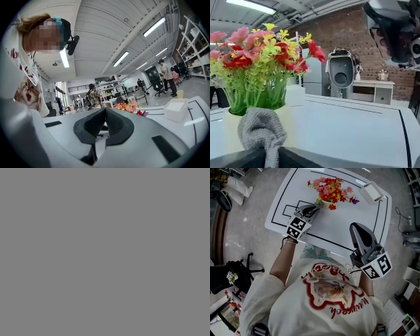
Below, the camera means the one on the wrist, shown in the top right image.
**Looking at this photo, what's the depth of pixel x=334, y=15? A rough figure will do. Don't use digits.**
Two hundred ninety-six centimetres

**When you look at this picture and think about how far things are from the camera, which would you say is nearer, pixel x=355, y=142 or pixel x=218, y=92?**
Pixel x=355, y=142

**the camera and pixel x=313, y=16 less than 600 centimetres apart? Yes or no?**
Yes

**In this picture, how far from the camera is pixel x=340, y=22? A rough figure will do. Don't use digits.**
Two hundred ninety-one centimetres

